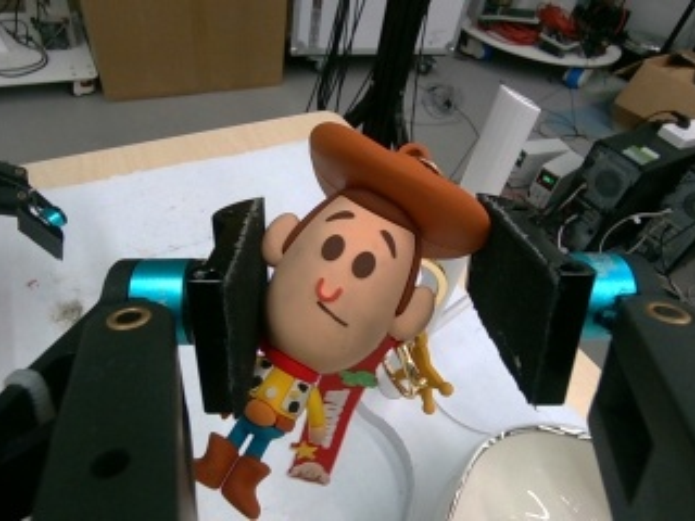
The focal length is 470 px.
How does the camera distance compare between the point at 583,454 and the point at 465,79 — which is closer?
the point at 583,454

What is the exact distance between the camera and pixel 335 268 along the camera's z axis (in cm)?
9.3

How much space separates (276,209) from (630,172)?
1230 millimetres

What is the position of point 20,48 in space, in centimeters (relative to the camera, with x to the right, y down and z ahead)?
(-127.7, -82.8, 178.5)

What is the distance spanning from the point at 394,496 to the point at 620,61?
319.1 centimetres

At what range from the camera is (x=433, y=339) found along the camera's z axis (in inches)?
16.68

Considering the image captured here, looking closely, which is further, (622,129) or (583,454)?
(622,129)

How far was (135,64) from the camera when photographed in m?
1.74

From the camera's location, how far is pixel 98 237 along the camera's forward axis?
448 mm

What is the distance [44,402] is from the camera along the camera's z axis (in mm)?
67

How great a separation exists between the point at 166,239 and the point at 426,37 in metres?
2.24

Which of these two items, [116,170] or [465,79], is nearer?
[116,170]

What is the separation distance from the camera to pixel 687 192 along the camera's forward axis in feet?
4.72

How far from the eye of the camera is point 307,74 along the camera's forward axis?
2225 mm

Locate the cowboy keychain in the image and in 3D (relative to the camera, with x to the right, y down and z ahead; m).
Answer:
[350,294], at (0.001, 0.007, 0.093)

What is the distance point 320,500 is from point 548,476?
0.479 feet

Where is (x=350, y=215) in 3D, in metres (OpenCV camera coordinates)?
(0.001, -0.009, 0.098)

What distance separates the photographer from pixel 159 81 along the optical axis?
183.3 centimetres
